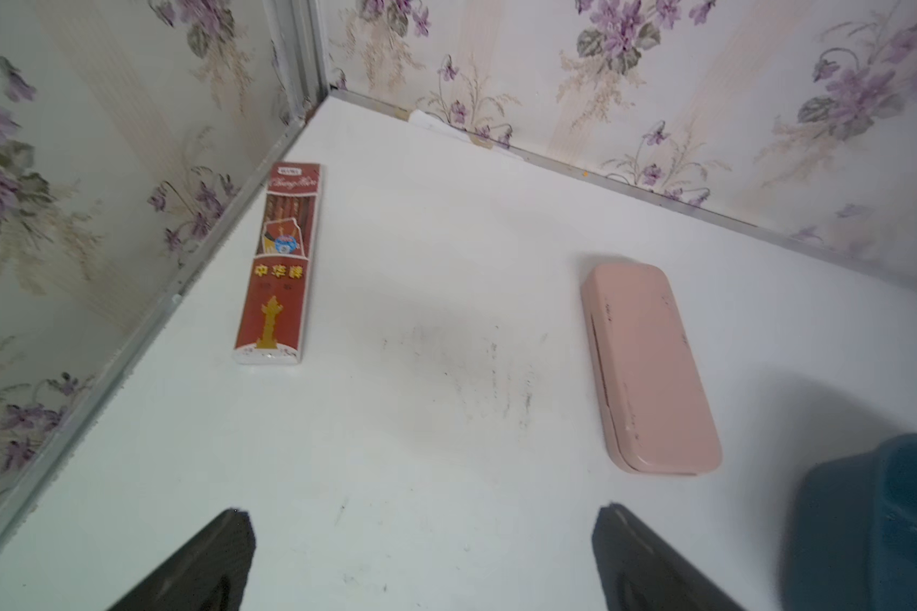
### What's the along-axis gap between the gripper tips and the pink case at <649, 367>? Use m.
Around 0.172 m to go.

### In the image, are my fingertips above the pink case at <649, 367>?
No.

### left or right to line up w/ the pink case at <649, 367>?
Right!

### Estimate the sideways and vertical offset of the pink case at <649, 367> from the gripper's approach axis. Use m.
It's 0.173 m right and 0.071 m down in the gripper's frame.

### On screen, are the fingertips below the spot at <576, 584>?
No.

